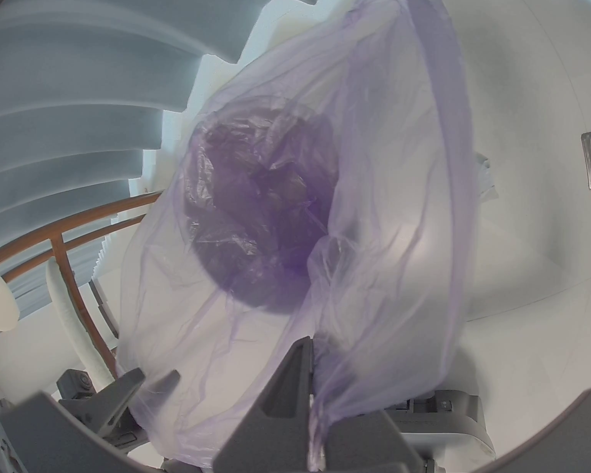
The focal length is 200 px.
point-to-point distance point (471, 314)–point (493, 167) (centimeters) ... 31.3
nearest to cam (point (493, 167)|point (483, 257)) ... point (493, 167)
point (142, 170) distance from lens (centimeters) ... 64.8
